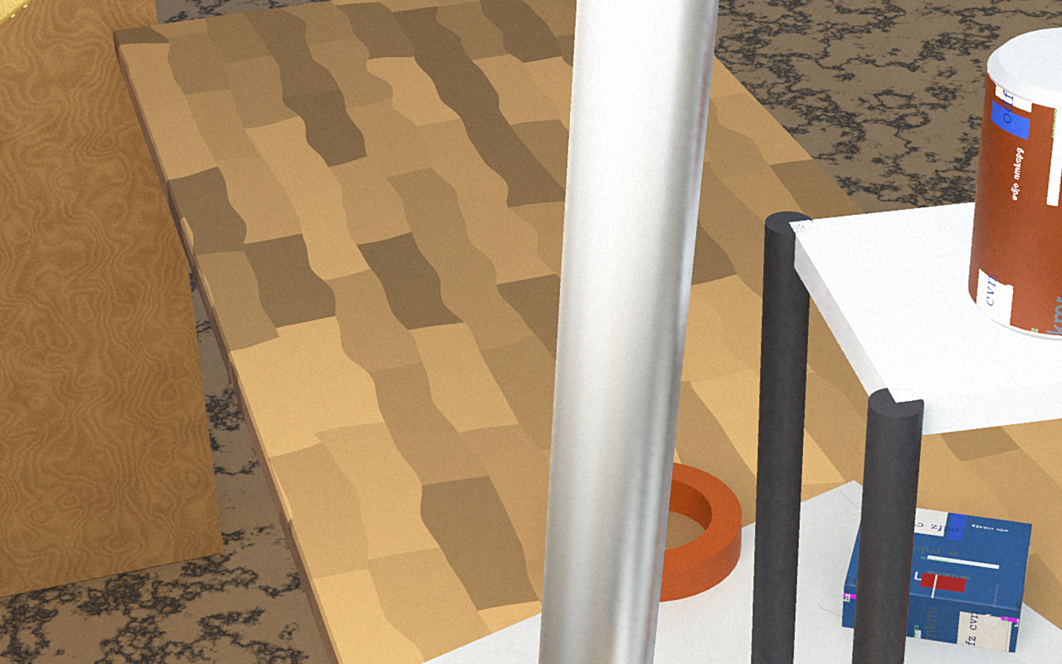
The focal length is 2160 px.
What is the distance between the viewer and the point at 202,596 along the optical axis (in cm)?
237.8

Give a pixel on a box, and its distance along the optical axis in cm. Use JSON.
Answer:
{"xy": [961, 580], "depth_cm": 121.6}

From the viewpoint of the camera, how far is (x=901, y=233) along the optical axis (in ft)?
3.16

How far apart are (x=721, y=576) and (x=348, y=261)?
472mm

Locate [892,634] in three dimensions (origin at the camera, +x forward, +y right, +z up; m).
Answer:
(0.893, 0.149, -0.125)

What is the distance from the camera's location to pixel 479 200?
1700mm

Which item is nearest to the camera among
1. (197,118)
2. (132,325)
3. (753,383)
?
(753,383)

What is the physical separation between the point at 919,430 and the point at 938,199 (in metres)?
2.34

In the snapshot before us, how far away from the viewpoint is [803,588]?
4.150 feet

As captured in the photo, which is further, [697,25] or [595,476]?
[595,476]

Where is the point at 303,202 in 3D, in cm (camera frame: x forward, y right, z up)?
(170.6, -18.0, 10.3)

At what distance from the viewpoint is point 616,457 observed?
2.627ft

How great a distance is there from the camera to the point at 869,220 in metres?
0.98

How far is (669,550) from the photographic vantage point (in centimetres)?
126.0

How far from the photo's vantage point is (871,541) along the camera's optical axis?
2.858 feet

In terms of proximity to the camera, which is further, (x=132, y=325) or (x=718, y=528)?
(x=132, y=325)

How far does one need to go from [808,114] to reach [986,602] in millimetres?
2255

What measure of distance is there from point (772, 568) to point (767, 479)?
53mm
